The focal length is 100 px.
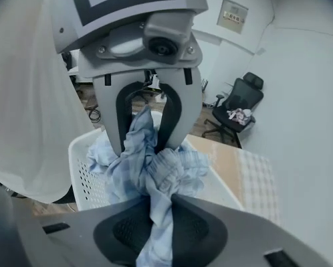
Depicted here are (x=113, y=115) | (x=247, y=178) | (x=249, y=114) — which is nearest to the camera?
(x=113, y=115)

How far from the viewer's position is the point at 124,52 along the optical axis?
0.190ft

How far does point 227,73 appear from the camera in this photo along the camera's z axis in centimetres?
173.6

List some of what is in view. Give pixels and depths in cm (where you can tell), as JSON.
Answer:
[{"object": "garment", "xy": [151, 167], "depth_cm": 10.7}, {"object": "basket", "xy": [84, 173]}, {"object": "office chair", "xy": [235, 109], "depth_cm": 143.9}]

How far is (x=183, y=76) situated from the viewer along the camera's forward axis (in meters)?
0.08

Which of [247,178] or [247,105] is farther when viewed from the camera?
[247,105]

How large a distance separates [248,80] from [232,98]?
1.307 ft

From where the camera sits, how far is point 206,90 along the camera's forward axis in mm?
2109

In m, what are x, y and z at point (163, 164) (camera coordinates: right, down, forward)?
(-0.003, 0.034, 0.106)

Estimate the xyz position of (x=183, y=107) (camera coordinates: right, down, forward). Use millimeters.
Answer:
(17, -25, 95)

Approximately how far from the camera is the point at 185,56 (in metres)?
0.07

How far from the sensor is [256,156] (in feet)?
1.71

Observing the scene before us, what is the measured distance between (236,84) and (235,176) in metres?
1.67

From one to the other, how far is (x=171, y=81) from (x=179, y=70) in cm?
1.1

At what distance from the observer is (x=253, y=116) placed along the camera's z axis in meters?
1.21

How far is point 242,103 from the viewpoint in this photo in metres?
1.41

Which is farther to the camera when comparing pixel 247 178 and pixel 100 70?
pixel 247 178

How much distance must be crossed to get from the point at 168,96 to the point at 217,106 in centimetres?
177.6
